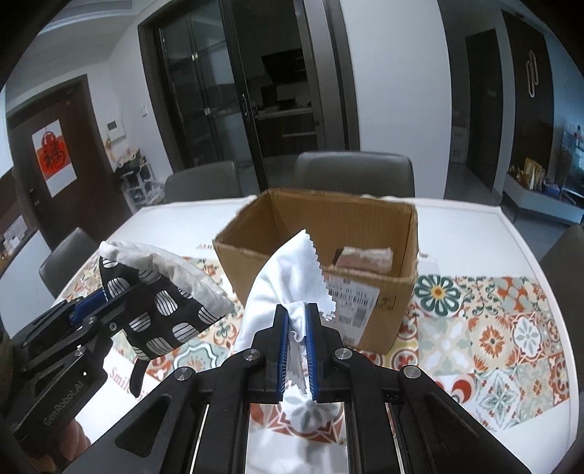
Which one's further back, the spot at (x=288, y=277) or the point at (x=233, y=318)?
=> the point at (x=233, y=318)
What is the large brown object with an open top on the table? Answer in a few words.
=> An open cardboard box.
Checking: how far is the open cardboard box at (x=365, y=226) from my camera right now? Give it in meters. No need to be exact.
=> 0.31 metres
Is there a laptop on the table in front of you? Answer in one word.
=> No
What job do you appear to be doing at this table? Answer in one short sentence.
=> I seem to be handling socks or similar soft fabric items near a container on the table.
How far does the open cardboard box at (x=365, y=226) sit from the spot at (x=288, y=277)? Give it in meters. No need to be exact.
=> 0.21 metres
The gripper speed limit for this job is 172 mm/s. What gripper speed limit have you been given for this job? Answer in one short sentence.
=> The gripper speed limit is 172 mm/s.
